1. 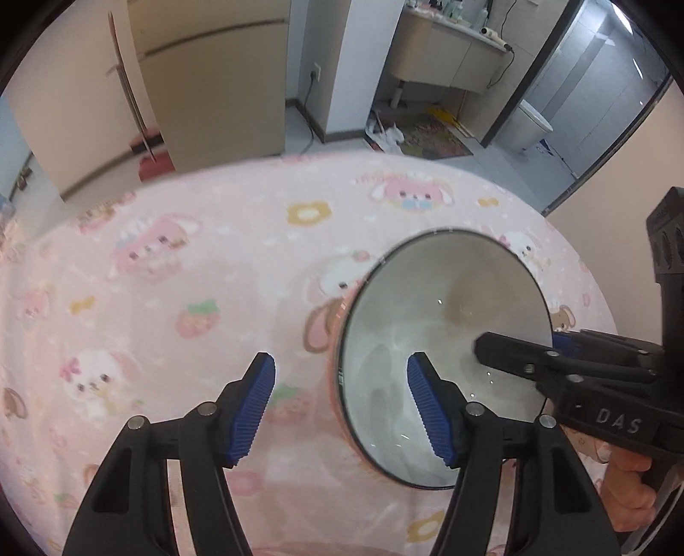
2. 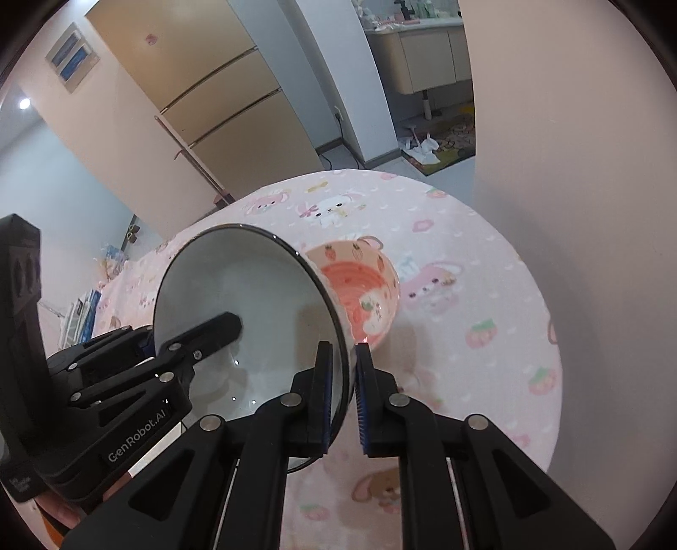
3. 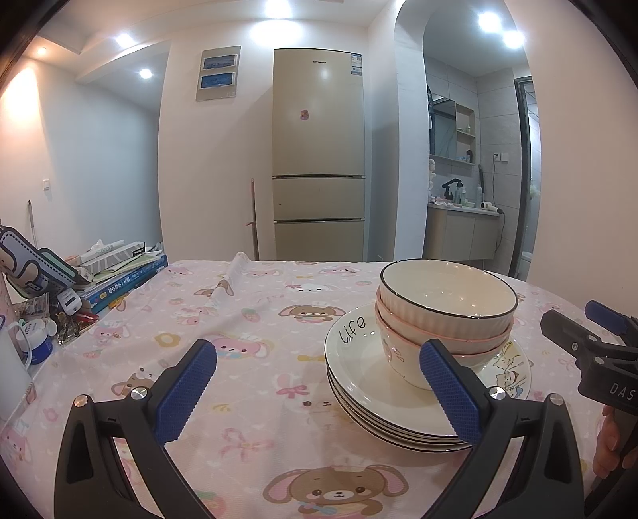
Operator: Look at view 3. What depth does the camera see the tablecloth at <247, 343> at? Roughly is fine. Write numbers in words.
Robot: twenty-nine centimetres
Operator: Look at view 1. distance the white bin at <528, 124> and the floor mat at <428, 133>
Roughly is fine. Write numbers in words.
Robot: ninety-eight centimetres
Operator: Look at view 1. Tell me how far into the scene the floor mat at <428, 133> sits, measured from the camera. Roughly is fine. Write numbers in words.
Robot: one hundred forty-nine centimetres
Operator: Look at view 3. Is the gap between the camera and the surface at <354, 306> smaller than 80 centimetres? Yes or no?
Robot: yes
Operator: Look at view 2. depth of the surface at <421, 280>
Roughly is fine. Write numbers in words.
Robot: twenty-seven centimetres
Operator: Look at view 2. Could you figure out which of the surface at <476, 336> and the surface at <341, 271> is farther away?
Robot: the surface at <341, 271>
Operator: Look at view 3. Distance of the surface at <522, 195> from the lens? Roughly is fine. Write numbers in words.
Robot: one hundred fifty-two centimetres
